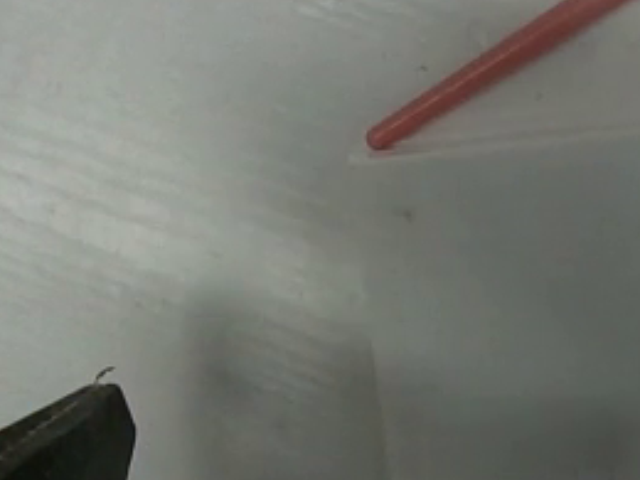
What's the distance between the surface at (542, 67) and the surface at (434, 55) (mm)? Reply in plain English.
Answer: Best guess: 17 mm.
What's the distance between the surface at (520, 419) and the surface at (208, 397) (mm)? Reply in plain English.
Answer: Best guess: 55 mm.
What's the distance between the surface at (390, 210) and the surface at (43, 8) (mm)? Reply in plain English.
Answer: Best guess: 65 mm.
Looking at this photo, what's the depth of the surface at (542, 67) (mm)? Reply in plain English.
Answer: Approximately 154 mm.
Quick one: depth of the surface at (208, 397) (mm)? Reply in plain English.
Answer: It's roughly 174 mm from the lens.
camera to the surface at (451, 375) distance pls
[mm] Reply in plain English.
Answer: That's 167 mm.
Judge whether the surface at (434, 55) lies more than 69 mm away from the camera.
Answer: Yep
